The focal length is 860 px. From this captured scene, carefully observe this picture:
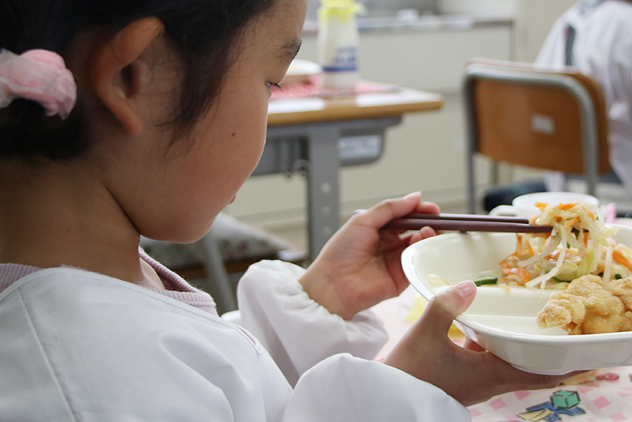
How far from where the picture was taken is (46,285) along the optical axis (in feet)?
1.82

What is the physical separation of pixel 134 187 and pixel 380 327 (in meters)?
0.38

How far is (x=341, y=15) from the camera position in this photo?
7.52 ft

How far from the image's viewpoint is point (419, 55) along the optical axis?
357 centimetres

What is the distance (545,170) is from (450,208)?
1696mm

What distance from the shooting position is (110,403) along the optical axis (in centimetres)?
52

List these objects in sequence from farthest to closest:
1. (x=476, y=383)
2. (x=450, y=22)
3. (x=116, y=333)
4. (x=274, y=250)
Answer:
1. (x=450, y=22)
2. (x=274, y=250)
3. (x=476, y=383)
4. (x=116, y=333)

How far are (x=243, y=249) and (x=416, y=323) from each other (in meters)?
1.46

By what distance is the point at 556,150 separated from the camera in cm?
209

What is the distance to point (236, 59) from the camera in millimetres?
600

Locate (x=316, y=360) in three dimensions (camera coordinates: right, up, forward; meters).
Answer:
(0.00, -0.15, 0.88)

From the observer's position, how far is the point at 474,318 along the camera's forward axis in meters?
0.71

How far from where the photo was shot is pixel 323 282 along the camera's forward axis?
92 cm

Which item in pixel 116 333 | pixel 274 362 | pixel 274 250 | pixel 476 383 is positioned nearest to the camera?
pixel 116 333

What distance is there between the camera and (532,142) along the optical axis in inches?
85.0

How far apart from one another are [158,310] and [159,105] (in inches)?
5.4

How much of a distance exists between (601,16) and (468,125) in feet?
1.54

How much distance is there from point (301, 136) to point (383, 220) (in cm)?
113

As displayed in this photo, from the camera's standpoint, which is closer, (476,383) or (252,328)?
(476,383)

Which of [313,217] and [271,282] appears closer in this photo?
[271,282]

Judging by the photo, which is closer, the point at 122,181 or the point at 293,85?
the point at 122,181

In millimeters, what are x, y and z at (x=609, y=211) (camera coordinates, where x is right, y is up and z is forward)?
(373, -1, 1064)

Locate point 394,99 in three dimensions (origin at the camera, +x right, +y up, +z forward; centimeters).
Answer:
(20, 28, 214)
